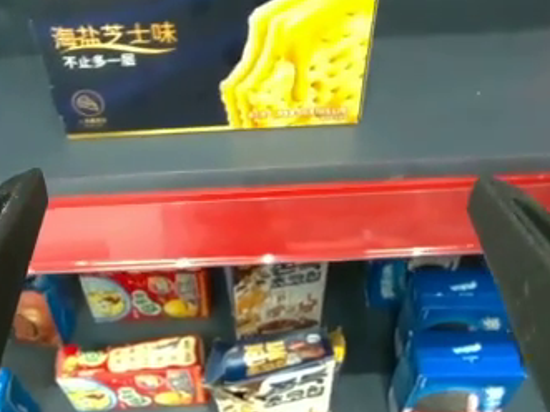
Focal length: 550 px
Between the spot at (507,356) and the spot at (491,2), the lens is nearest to the spot at (491,2).
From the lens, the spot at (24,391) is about 56 cm away.
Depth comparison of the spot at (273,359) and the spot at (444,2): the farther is the spot at (273,359).
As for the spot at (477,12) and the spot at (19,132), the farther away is the spot at (477,12).
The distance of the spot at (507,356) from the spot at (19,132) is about 45 cm.
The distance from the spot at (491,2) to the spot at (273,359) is 33 cm.
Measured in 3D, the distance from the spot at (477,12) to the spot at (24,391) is 56 cm.
